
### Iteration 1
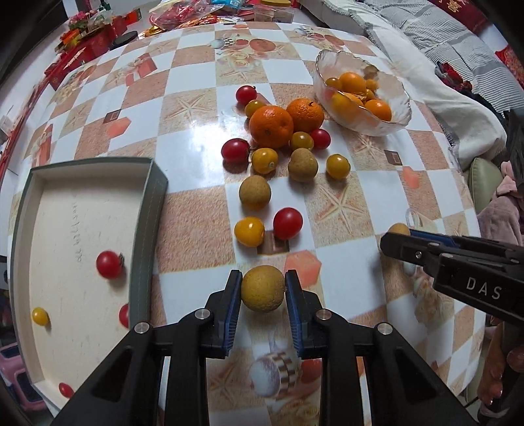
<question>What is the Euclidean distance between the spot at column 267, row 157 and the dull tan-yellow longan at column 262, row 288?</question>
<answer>10.1 cm.</answer>
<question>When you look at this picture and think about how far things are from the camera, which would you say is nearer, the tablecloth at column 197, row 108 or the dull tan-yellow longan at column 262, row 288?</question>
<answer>The dull tan-yellow longan.</answer>
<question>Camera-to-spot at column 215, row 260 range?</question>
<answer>15.0 cm.</answer>

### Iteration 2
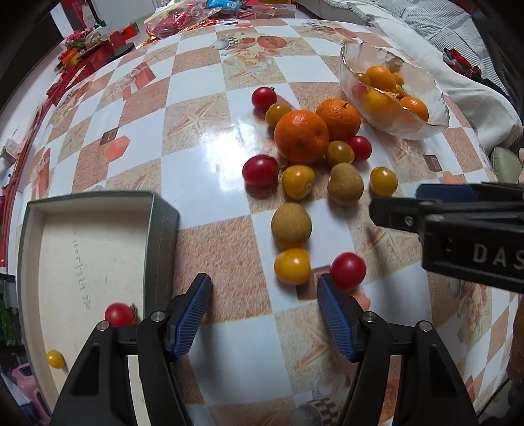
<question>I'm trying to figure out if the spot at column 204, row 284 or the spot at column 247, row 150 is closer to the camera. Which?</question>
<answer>The spot at column 204, row 284.</answer>

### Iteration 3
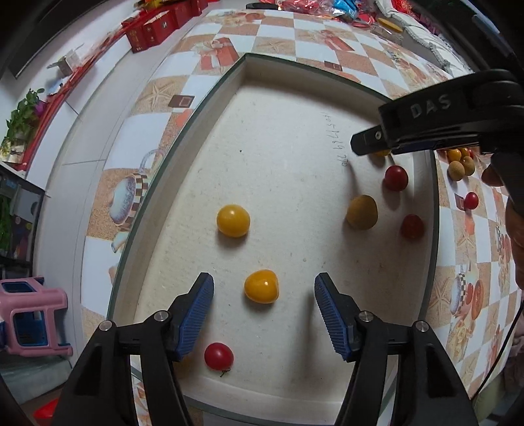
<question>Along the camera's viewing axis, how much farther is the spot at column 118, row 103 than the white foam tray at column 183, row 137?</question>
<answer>73.6 cm.</answer>
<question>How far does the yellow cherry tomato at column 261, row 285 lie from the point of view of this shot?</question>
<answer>11.7 cm.</answer>
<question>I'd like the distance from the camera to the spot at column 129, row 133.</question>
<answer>15.8 cm.</answer>
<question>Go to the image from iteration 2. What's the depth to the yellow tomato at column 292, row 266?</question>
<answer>10.8 cm.</answer>

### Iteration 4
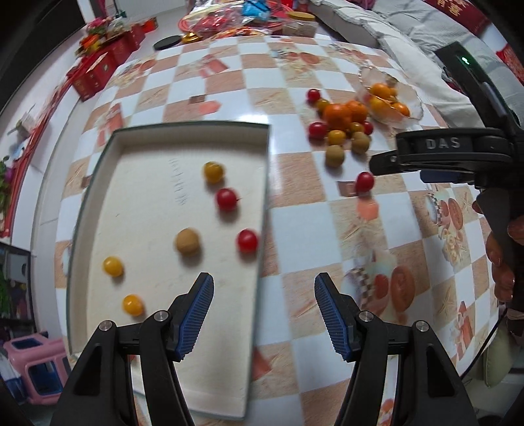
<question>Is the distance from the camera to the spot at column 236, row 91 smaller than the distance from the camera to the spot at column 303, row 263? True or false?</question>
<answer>False.</answer>
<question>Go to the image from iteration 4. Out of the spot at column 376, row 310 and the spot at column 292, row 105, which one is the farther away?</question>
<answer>The spot at column 292, row 105.</answer>

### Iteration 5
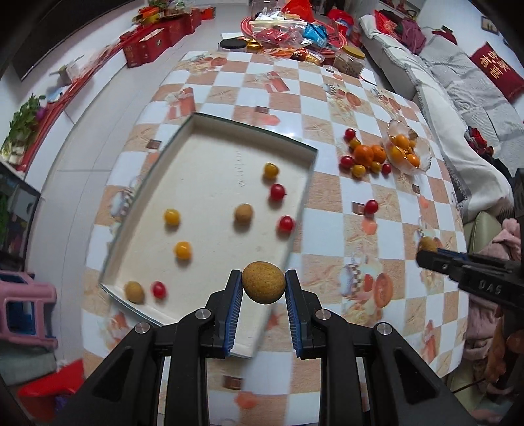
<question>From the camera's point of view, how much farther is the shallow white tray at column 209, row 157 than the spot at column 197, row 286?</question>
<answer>5.6 cm.</answer>
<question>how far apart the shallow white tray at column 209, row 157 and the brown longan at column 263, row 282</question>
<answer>23.9 cm.</answer>
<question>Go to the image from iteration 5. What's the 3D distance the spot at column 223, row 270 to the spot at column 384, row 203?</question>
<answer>28.4 cm.</answer>
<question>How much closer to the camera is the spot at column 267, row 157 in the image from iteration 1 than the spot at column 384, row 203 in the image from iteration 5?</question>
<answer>15.2 cm.</answer>

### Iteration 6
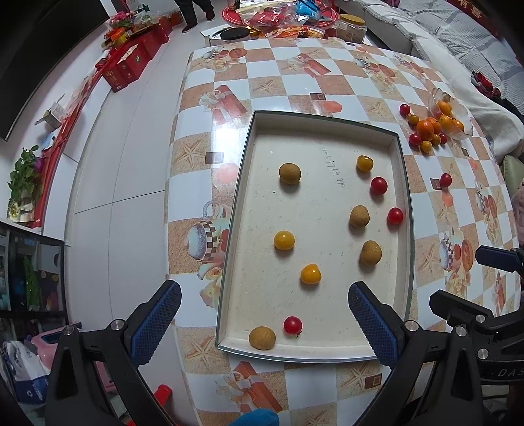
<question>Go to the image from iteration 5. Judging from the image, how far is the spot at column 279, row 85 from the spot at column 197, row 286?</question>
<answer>42.3 cm.</answer>
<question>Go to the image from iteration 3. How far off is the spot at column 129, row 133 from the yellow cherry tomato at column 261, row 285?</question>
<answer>19.2 cm.</answer>
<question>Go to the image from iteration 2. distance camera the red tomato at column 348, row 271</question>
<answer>10.8 cm.</answer>
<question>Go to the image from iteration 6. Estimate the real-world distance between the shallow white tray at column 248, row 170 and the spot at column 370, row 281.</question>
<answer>20.5 cm.</answer>
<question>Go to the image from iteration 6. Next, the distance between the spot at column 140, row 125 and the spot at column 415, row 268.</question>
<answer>148.0 cm.</answer>
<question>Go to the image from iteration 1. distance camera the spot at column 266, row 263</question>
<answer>15.3 cm.</answer>
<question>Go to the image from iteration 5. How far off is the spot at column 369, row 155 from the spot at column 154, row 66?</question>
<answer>194.5 cm.</answer>
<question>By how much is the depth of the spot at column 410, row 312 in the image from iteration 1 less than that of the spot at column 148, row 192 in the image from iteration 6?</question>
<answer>74.7 cm.</answer>
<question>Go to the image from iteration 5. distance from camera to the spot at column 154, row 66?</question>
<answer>118.5 cm.</answer>
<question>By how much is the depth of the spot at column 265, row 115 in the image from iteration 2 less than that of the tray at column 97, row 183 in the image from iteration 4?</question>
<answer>4.1 cm.</answer>
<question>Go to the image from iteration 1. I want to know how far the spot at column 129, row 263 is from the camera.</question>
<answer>13.8 cm.</answer>
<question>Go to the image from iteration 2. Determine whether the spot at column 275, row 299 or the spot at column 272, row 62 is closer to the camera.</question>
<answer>The spot at column 275, row 299.</answer>
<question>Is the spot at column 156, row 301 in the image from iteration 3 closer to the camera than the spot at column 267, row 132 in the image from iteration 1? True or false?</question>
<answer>True.</answer>
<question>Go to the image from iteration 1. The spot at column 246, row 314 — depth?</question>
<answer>14.2 cm.</answer>
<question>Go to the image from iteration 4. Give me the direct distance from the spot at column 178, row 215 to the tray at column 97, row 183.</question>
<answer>12.5 cm.</answer>
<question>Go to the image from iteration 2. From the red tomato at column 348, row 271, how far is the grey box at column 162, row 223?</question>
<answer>11.3 cm.</answer>
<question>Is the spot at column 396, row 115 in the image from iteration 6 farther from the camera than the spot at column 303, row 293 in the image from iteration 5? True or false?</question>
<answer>True.</answer>
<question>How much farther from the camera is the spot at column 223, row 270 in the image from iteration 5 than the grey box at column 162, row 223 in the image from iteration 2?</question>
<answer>13.2 cm.</answer>
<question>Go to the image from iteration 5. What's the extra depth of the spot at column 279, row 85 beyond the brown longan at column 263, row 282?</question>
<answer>26.6 cm.</answer>
